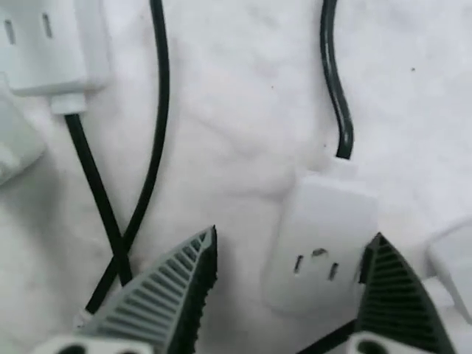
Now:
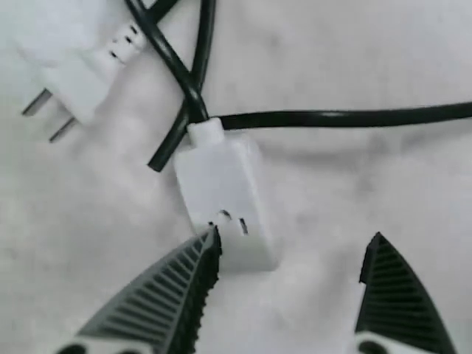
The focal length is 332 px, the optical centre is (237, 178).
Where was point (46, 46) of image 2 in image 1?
[49, 320]
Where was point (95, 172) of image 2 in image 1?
out of view
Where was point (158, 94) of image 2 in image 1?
hidden
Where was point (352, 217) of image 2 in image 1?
out of view
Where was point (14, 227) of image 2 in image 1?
out of view
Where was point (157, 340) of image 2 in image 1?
on the gripper
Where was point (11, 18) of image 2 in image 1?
[18, 305]
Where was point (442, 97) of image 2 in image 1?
hidden
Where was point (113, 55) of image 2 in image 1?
hidden
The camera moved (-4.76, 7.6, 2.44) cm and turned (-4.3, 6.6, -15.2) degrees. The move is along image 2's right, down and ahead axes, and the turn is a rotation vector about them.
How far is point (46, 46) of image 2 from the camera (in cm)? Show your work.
In image 1: (49, 320)
Lens distortion: small
Corrected for the turn = (49, 320) rotated by (4.3, -6.6, 15.2) degrees = (-30, 240)
Disparity in y = 240 − 46 = 194 px
Pixels from centre = 240 − 178 = 62 px
Depth = (focal length × move down − pixels from centre × move ahead) ÷ disparity = (332 × 7.6 − 62 × 2.44) ÷ 194 = (2523.2 − 151.28) ÷ 194 = 2371.92 ÷ 194 = 12.2 cm
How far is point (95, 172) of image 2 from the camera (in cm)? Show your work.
In image 1: out of view, so can't triangulate
Depth ≈ 13.7 cm
